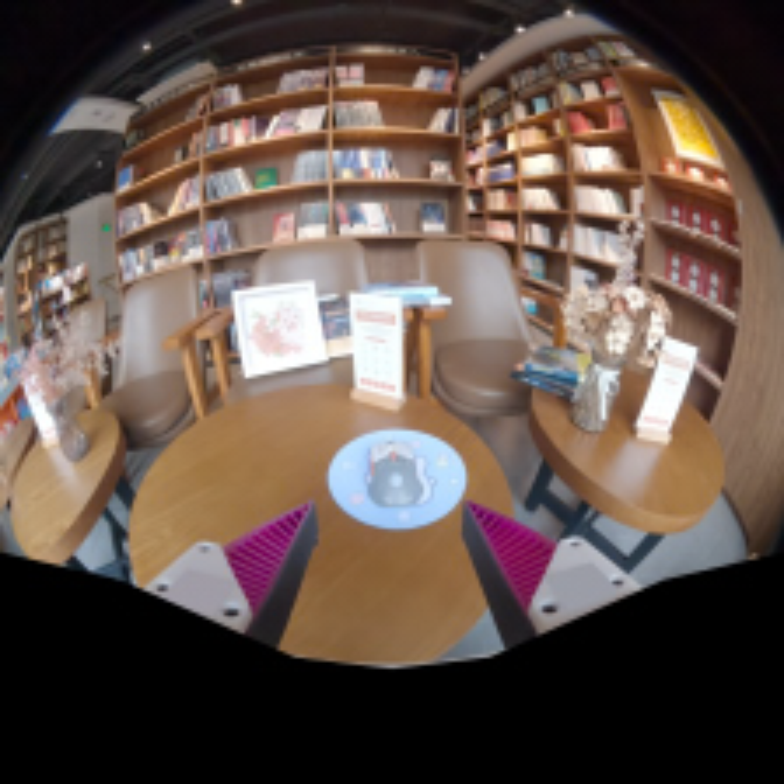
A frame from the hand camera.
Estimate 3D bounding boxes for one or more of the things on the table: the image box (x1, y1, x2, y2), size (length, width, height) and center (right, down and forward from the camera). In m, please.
round blue mat: [329, 430, 466, 528]; [0.187, 0.187, 0.047]; [0.007, 0.101, 0.427] m

